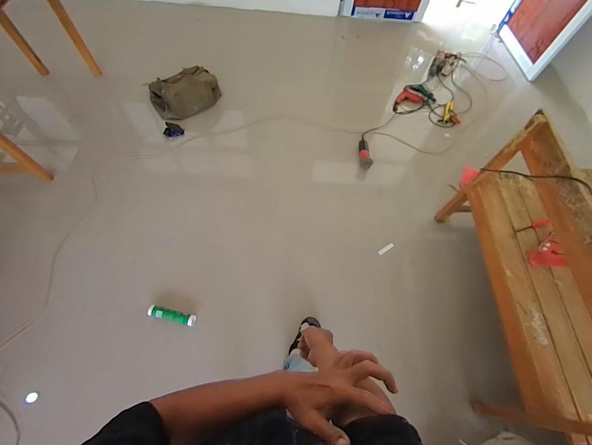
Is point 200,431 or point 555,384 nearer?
point 200,431

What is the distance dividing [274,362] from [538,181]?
1371 mm

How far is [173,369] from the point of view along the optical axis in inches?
51.64

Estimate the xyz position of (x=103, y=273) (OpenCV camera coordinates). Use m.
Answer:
(-1.004, 0.265, 1.464)

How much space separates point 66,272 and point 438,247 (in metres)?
2.147

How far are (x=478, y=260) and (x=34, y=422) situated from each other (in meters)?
2.293

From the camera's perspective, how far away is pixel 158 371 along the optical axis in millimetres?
1300

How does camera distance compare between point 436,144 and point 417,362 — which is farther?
point 436,144

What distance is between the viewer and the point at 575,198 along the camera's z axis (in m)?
0.925

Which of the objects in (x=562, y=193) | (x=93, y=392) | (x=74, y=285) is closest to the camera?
(x=562, y=193)

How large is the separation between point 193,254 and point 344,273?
33.11 inches

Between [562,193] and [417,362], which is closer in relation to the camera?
[562,193]

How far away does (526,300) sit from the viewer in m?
1.126

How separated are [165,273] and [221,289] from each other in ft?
0.968

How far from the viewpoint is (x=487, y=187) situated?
1347 millimetres

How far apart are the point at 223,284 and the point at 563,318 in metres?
1.490

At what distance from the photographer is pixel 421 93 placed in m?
2.243

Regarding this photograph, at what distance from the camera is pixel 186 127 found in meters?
1.955

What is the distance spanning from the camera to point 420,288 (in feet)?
6.202

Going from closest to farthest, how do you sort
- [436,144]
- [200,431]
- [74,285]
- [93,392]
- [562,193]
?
[200,431] → [562,193] → [93,392] → [74,285] → [436,144]

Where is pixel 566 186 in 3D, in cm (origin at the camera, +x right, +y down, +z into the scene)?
(92.6, -12.4, 95.9)

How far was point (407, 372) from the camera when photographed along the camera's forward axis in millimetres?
1757

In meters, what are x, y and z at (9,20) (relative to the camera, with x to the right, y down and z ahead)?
(-1.846, -1.299, 1.806)
